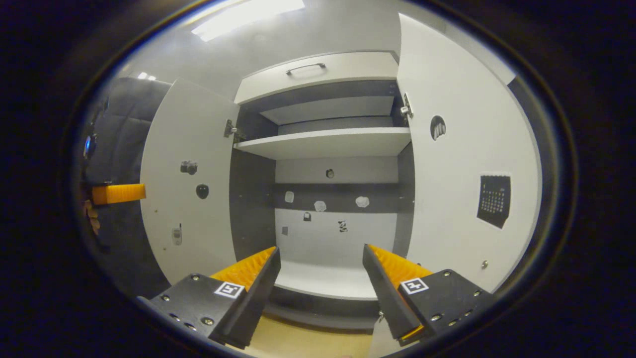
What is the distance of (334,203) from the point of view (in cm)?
57.1

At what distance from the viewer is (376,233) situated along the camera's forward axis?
0.518m

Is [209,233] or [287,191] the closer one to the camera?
[209,233]

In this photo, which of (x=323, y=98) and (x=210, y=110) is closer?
(x=210, y=110)

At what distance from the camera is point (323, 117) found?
571 mm

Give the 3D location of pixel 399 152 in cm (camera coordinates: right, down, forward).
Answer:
(25.3, -10.8, 44.8)

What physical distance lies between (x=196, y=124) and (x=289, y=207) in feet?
1.588

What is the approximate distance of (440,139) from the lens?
0.510ft

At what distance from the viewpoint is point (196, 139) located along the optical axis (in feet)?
0.995

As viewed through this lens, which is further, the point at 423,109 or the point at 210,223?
the point at 210,223

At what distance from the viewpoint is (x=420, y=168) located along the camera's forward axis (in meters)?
0.247

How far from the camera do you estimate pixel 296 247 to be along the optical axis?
612 mm

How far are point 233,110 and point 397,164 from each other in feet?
1.934

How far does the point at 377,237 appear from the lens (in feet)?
1.693

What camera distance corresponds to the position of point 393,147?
400 millimetres

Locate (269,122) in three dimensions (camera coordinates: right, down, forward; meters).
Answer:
(-0.207, -0.286, 0.596)

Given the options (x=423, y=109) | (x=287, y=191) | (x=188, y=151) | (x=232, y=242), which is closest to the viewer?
(x=423, y=109)

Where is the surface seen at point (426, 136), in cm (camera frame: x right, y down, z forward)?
(17.2, -8.4, 20.4)

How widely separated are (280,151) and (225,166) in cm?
18.7

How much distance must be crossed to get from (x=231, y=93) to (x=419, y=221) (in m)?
0.675

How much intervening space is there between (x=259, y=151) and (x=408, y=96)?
470 mm

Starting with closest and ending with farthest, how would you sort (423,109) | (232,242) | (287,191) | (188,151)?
(423,109), (188,151), (232,242), (287,191)

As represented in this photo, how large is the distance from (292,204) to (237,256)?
0.317 metres
